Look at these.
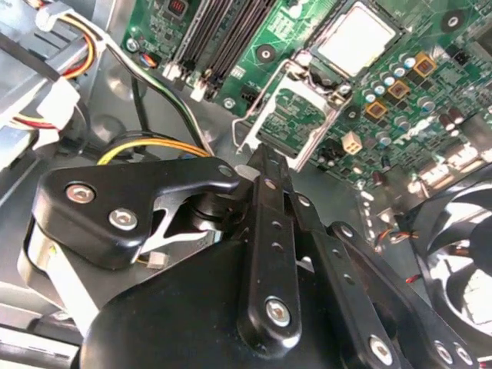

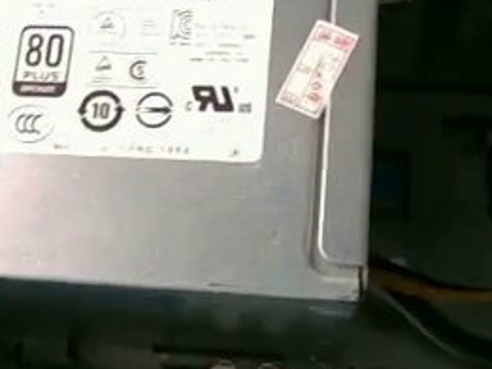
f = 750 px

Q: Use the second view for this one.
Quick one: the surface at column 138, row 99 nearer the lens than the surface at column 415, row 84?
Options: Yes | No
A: Yes
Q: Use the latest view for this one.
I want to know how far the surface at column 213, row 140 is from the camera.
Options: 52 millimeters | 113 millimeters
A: 113 millimeters
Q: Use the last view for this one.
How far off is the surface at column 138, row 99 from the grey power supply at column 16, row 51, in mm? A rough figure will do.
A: 22 millimeters
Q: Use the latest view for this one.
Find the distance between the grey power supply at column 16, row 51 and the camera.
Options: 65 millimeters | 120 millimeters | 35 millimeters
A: 120 millimeters
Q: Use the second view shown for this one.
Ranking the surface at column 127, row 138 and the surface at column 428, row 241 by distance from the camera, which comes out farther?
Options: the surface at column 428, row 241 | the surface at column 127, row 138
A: the surface at column 428, row 241
